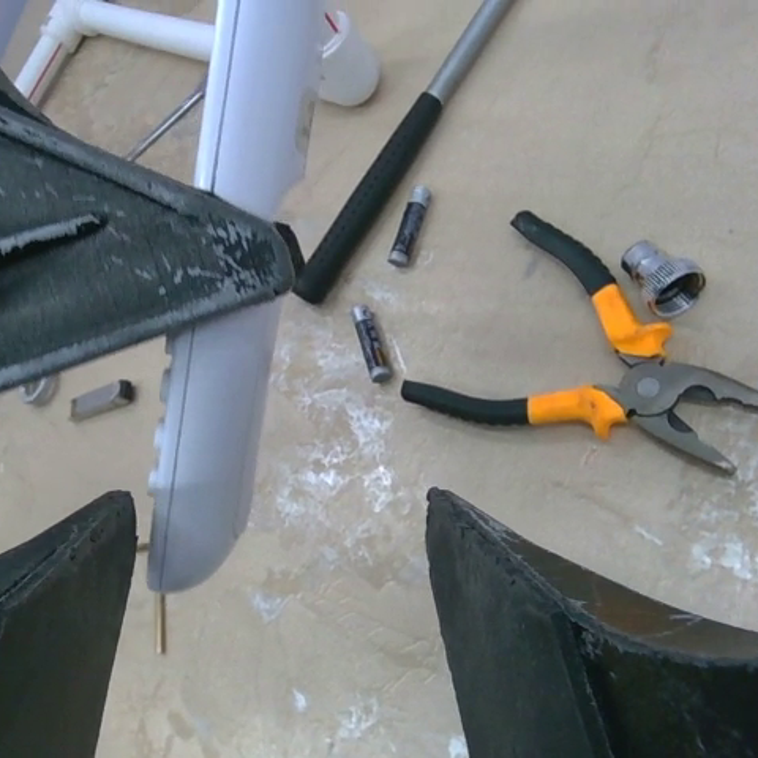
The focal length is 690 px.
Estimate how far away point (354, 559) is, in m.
0.32
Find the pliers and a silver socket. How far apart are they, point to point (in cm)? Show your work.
Pliers: pixel (660, 382), depth ≈ 26.0 cm
Silver socket: pixel (670, 277), depth ≈ 25.9 cm
Difference in the image plane ≈ 4.0 cm
Depth difference = 26.0 − 25.9 = 0.1 cm
Straight-line distance = √(difference in the image plane² + depth difference²) = √(4.0² + 0.1²) = 4.0 cm
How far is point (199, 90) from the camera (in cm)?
50.2
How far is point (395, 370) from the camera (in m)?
0.34
